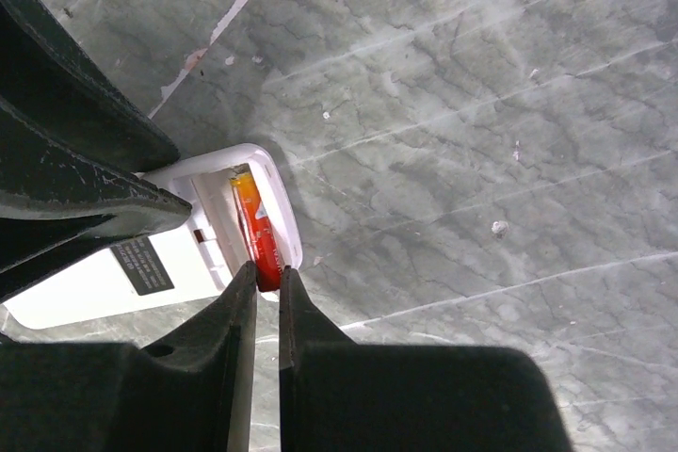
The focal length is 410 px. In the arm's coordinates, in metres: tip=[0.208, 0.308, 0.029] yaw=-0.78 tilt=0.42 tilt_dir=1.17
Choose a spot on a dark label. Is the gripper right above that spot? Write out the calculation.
Dark label: at (136, 254)
Spot straight below the gripper: (279, 248)
Offset right in the picture ≈ -0.052 m
Offset up in the picture ≈ 0.004 m
Picture right, in the arm's axes = (cos(yaw), sin(yaw)) = (cos(-0.78), sin(-0.78)) = (0.711, -0.703)
Picture up, in the arm's axes = (-sin(yaw), cos(yaw)) = (0.703, 0.711)
Move = offset right × picture right + offset up × picture up = -0.052 × (0.711, -0.703) + 0.004 × (0.703, 0.711) = (-0.034, 0.039) m
Goal = tip + move = (0.208, 0.308) + (-0.034, 0.039) = (0.174, 0.347) m
Length of the move = √((-0.034)² + 0.039²) = 0.052 m
Lined up (within 0.02 m)? 0.052 ≥ 0.02, so no
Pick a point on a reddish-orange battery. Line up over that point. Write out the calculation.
Reddish-orange battery: at (254, 223)
Spot straight below the gripper: (279, 248)
Offset right in the picture ≈ -0.006 m
Offset up in the picture ≈ 0.020 m
Picture right, in the arm's axes = (cos(yaw), sin(yaw)) = (cos(-0.78), sin(-0.78)) = (0.711, -0.703)
Picture up, in the arm's axes = (-sin(yaw), cos(yaw)) = (0.703, 0.711)
Move = offset right × picture right + offset up × picture up = -0.006 × (0.711, -0.703) + 0.020 × (0.703, 0.711) = (0.010, 0.018) m
Goal = tip + move = (0.208, 0.308) + (0.010, 0.018) = (0.218, 0.326) m
Length of the move = √(0.010² + 0.018²) = 0.021 m
Already lined up (within 0.02 m)? 0.021 ≥ 0.02, so no
